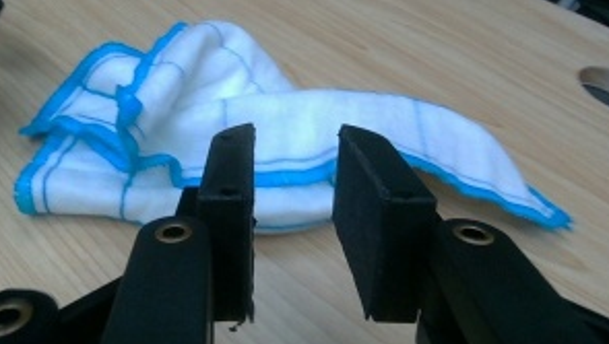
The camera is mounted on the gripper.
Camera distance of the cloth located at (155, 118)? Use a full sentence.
The distance between the lens and the cloth located at (155, 118) is 0.176 m.
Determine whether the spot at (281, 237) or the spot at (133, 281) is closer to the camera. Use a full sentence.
For the spot at (281, 237) versus the spot at (133, 281), closer to the camera is the spot at (133, 281).
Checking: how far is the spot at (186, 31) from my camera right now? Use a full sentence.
The distance from the camera to the spot at (186, 31) is 0.210 m.
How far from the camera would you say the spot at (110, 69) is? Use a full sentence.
From the viewpoint of this photo, the spot at (110, 69) is 0.217 m away.
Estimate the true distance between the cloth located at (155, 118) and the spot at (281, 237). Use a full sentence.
A straight line from the cloth located at (155, 118) to the spot at (281, 237) would be 0.077 m long.
